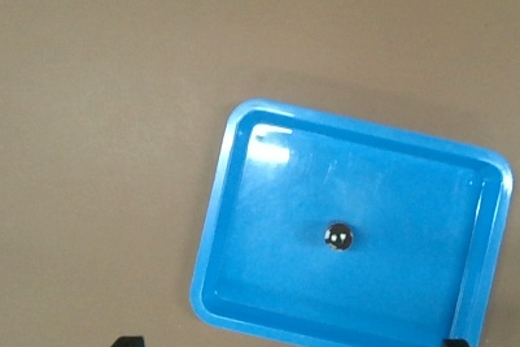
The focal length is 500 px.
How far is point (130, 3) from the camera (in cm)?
60.4
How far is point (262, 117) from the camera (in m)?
0.585
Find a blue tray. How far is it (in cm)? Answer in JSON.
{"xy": [422, 200], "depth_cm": 60.1}
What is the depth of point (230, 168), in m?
0.582
